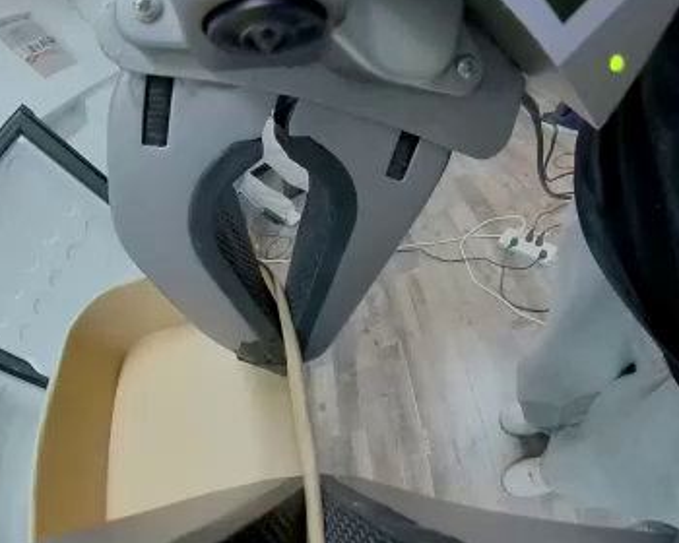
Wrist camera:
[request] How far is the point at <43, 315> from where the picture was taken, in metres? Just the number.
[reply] 0.367
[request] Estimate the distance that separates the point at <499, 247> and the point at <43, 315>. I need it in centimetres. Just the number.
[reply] 146.9
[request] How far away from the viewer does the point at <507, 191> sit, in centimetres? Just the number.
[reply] 136.5
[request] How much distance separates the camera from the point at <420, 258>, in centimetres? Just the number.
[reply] 134.2
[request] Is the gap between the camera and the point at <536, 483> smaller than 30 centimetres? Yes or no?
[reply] no
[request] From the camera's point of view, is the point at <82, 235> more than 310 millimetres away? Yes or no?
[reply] yes
